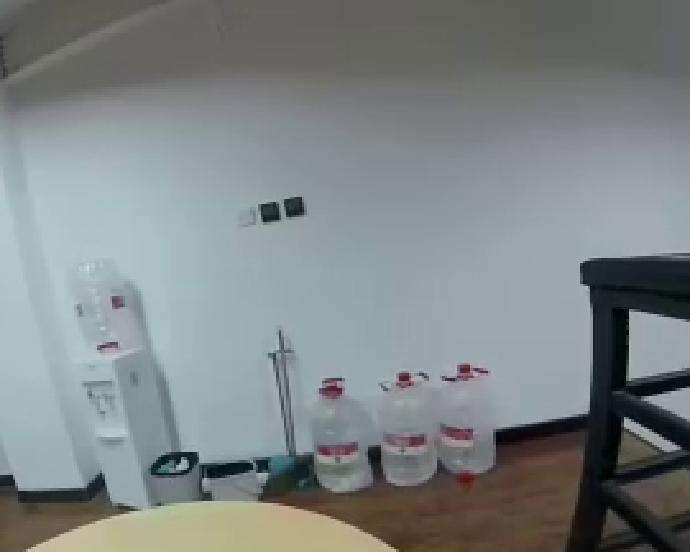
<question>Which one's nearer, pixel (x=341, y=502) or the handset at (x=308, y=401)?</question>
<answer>I can't spot any handset.</answer>
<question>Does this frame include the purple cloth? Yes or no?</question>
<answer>no</answer>
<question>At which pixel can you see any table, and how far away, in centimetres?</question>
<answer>(x=198, y=545), 40 cm</answer>
